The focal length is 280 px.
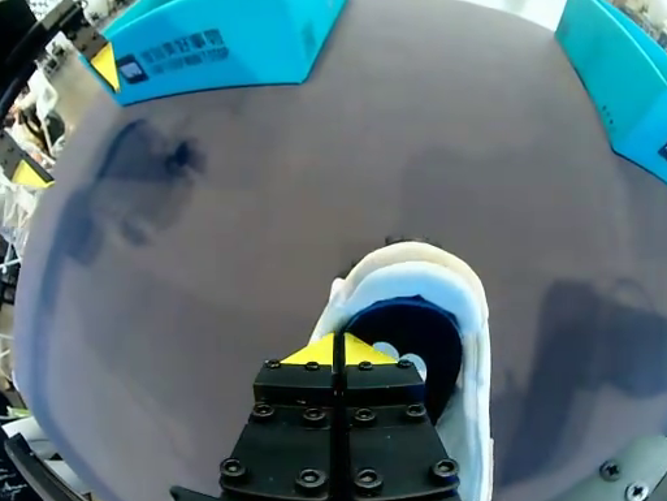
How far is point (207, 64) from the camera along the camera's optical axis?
245 millimetres

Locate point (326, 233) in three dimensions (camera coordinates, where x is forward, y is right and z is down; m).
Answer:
(0.215, -0.005, -0.013)

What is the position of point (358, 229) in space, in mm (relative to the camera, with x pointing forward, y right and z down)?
(212, 19, -16)

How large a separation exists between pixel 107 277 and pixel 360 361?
30.7 centimetres

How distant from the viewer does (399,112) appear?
0.784 ft

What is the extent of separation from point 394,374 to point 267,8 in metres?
0.287

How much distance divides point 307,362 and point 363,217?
144 mm

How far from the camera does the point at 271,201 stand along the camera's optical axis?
22.9 cm

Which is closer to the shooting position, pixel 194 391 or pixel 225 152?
pixel 194 391

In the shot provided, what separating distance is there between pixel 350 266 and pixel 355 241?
20 mm

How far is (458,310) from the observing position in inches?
3.54

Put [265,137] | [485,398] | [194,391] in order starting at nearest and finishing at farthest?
[485,398], [194,391], [265,137]

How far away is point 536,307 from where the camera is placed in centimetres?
17.5

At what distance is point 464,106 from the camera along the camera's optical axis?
23.4 cm

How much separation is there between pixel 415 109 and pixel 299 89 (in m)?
0.129

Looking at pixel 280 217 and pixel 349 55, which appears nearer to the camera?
pixel 280 217

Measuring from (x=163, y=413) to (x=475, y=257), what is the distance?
31.0 centimetres

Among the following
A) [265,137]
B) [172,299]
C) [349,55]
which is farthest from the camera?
[349,55]

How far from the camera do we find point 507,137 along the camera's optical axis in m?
0.218

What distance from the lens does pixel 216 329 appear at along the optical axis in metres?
0.205

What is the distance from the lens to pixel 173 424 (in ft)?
0.606

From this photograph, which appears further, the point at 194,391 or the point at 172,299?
the point at 172,299

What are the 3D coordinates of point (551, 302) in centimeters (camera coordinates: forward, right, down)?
(17.3, 18.2, 4.7)
